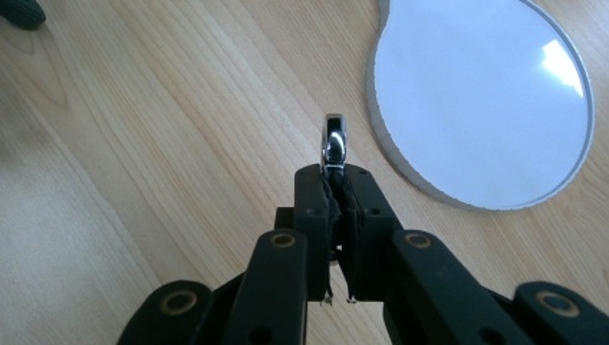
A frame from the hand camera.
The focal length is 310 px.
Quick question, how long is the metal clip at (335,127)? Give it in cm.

1.8cm

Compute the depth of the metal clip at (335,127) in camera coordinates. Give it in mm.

98mm

